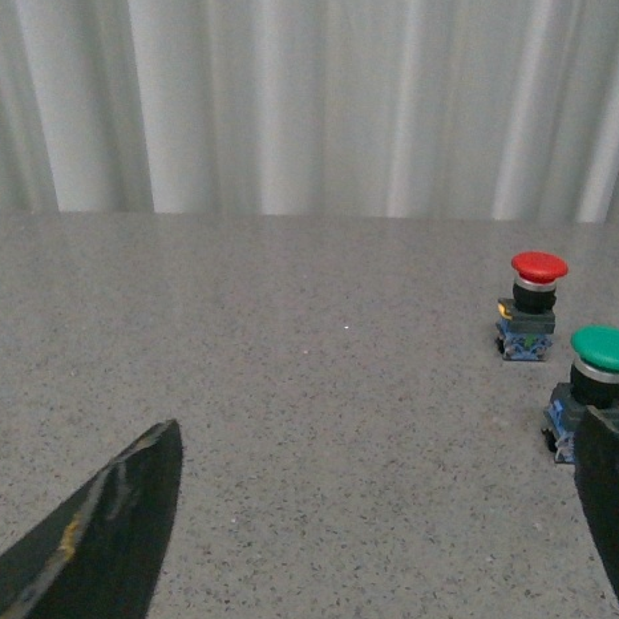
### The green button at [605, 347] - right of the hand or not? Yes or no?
yes

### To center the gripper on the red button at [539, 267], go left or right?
right

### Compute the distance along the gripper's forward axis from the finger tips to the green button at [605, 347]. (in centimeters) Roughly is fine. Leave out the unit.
15

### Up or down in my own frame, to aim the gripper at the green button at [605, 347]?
down

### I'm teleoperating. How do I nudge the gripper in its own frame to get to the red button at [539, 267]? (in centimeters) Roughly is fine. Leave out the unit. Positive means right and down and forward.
[14, 8, 26]

